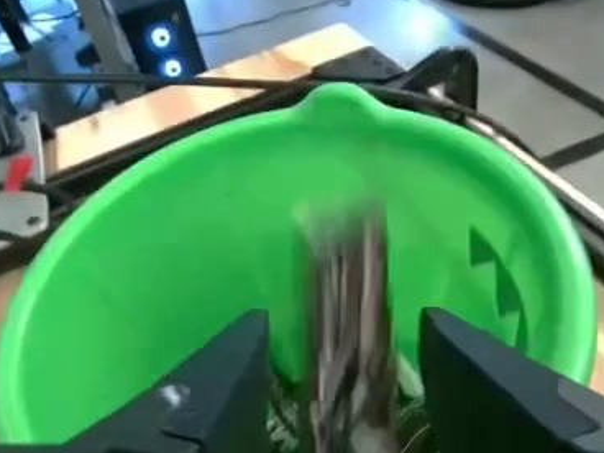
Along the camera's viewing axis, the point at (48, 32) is 283.3 centimeters out.
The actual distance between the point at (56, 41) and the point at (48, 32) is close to 20.7 centimeters.
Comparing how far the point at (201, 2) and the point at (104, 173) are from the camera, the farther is the point at (201, 2).
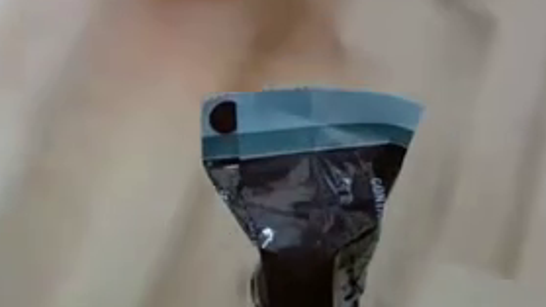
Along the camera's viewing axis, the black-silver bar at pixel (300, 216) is 8.9 centimeters out.
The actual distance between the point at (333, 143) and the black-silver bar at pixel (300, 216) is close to 1.1 centimeters.
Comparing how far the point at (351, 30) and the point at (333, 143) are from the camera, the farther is the point at (351, 30).
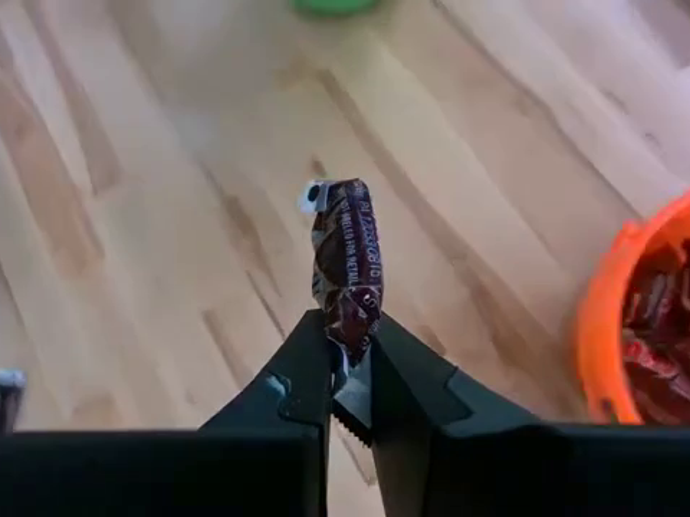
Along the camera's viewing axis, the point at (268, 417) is 6.0 centimeters out.
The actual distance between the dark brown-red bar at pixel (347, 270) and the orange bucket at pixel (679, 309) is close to 21.7 centimeters.
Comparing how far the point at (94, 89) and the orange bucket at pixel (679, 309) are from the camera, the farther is the point at (94, 89).
